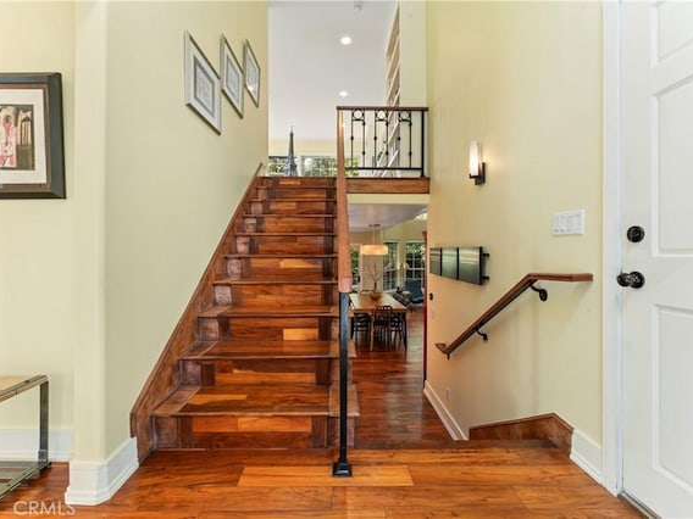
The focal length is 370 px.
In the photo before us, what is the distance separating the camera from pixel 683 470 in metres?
1.28

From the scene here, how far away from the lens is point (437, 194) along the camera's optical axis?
3.87 metres

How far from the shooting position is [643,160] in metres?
1.40

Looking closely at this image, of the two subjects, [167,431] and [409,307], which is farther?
[409,307]

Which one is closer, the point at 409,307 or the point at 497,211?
the point at 497,211

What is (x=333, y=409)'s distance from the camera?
1.82 m

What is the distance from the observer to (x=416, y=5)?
4350 mm

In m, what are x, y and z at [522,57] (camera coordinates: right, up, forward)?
(0.99, 1.13, 2.09)

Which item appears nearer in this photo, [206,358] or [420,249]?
[206,358]

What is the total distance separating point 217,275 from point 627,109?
2675 mm

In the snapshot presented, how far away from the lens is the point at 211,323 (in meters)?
2.47

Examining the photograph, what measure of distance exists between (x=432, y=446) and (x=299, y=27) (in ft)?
18.9

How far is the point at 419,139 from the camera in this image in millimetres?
4370

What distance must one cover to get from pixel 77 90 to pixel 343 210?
129 cm

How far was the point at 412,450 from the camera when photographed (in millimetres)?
1762

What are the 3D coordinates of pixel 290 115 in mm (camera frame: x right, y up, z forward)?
(-1325, 3443, 8844)

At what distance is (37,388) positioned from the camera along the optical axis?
163 cm

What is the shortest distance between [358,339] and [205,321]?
15.2 feet

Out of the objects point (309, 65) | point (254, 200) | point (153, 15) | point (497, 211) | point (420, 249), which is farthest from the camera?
point (420, 249)

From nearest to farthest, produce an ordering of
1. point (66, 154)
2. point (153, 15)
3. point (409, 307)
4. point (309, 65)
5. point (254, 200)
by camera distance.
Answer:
point (66, 154), point (153, 15), point (254, 200), point (309, 65), point (409, 307)

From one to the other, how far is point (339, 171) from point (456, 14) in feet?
6.06

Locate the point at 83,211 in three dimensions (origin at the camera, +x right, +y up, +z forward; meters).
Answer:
(-1.03, 0.19, 1.45)

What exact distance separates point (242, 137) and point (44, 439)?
300 cm
